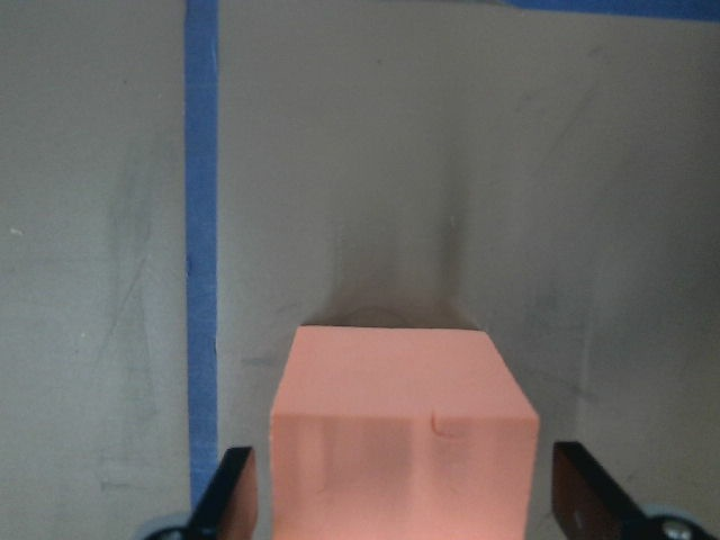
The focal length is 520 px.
Prompt: Tell me the distance from the viewpoint to the spot at pixel (231,403).
Response: It's 0.181m away.

Prompt: Tell me the distance between the camera and the spot at pixel (291,294).
Response: Roughly 0.171m.

Prompt: Please report the distance between the lens and the spot at pixel (370,294).
Response: 0.171m or so.

